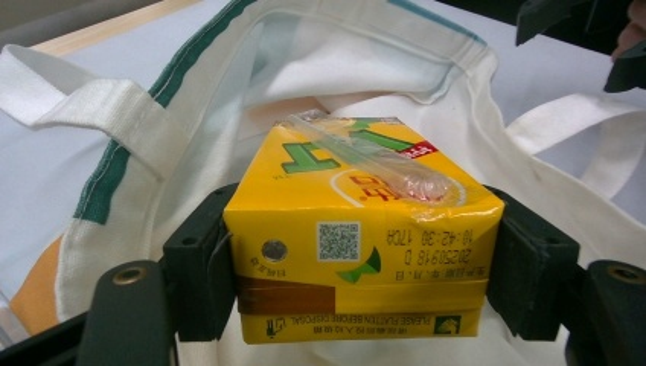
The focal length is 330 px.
1. I'm trying to tell which is farther from the camera, the spot at pixel (206, 113) or the spot at pixel (602, 51).
The spot at pixel (602, 51).
2. How far is the wrapped straw at (366, 156) away from the carton at (358, 244)?
0.032m.
3. I'm trying to tell which is farther from the camera, the wrapped straw at (366, 156) or the carton at (358, 244).
The wrapped straw.
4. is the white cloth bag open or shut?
open
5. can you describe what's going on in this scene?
a black two-fingered gripper is holding a yellow carton with green and red printing and a clear plastic-wrapped straw on it. behind and below it is a white cloth bag with white handles and some green trim, resting on a pale surface.
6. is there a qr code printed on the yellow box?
yes, there's a qr code on the side facing the camera.
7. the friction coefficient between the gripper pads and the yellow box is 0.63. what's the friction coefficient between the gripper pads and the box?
the friction coefficient is 0.63.
8. I'd like the distance from the camera to the spot at pixel (69, 122).
0.125m.
